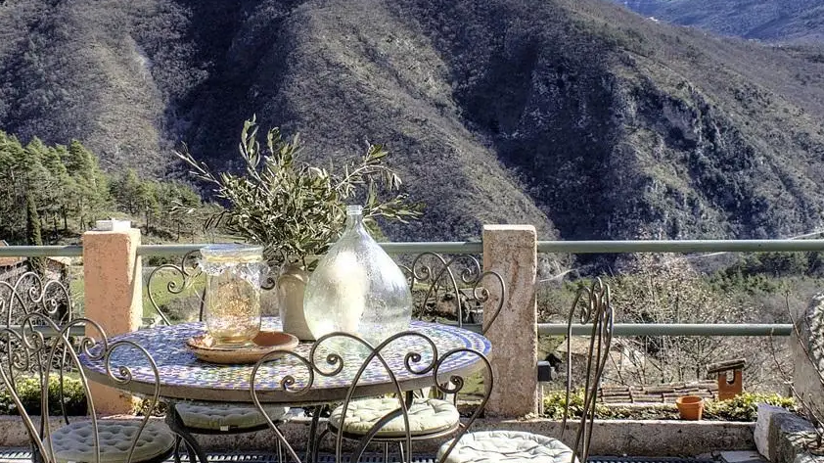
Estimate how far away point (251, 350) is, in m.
2.898
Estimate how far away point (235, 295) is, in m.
2.986
